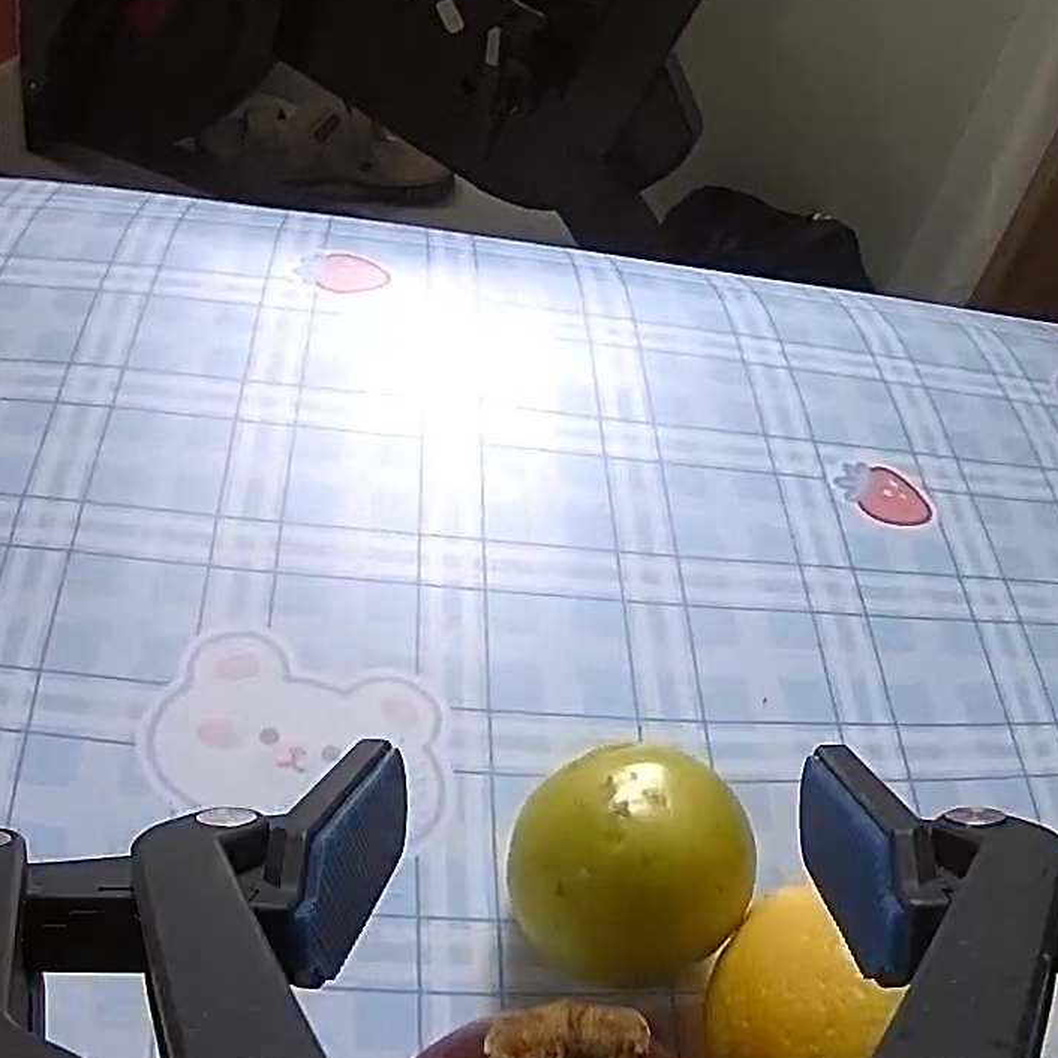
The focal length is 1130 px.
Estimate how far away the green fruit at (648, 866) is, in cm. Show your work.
Real size ~ 4.6 cm
Edges: (505, 866), (757, 866)
Apparent size = 757 - 505 = 252 px
Depth = focal length * real size / apparent size = 1130 * 4.6 / 252 = 20.6 cm
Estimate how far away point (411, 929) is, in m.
0.209
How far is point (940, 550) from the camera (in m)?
0.319
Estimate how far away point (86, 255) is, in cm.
32.2
